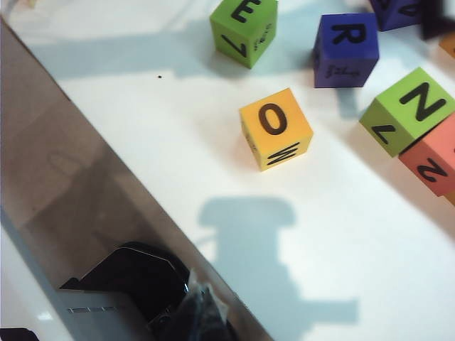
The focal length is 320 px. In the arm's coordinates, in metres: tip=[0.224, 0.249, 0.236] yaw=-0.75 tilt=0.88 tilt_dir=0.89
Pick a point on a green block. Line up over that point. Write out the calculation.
Green block: at (244, 24)
Spot straight below the gripper: (241, 284)
Error right in the image ≈ 0.003 m
Error up in the image ≈ 0.236 m
Image right, in the arm's axes = (cos(yaw), sin(yaw)) = (cos(-0.75), sin(-0.75)) = (0.732, -0.682)
Image up, in the arm's axes = (-sin(yaw), cos(yaw)) = (0.682, 0.732)
Move = error right * image right + error up * image up = 0.003 * (0.732, -0.682) + 0.236 * (0.682, 0.732) = (0.163, 0.171) m
New position = tip + move = (0.224, 0.249) + (0.163, 0.171) = (0.387, 0.420) m
Distance to move = sqrt(0.163^2 + 0.171^2) = 0.236 m
Lined up before moving (within 0.02 m)? 0.236 >= 0.02, so no
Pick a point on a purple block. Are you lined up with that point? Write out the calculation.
Purple block: at (346, 50)
Spot straight below the gripper: (241, 284)
Error right in the image ≈ 0.095 m
Error up in the image ≈ 0.202 m
Image right, in the arm's axes = (cos(yaw), sin(yaw)) = (cos(-0.75), sin(-0.75)) = (0.732, -0.682)
Image up, in the arm's axes = (-sin(yaw), cos(yaw)) = (0.682, 0.732)
Move = error right * image right + error up * image up = 0.095 * (0.732, -0.682) + 0.202 * (0.682, 0.732) = (0.207, 0.083) m
New position = tip + move = (0.224, 0.249) + (0.207, 0.083) = (0.431, 0.332) m
Distance to move = sqrt(0.207^2 + 0.083^2) = 0.223 m
Lined up (within 0.02 m)? 0.223 >= 0.02, so no
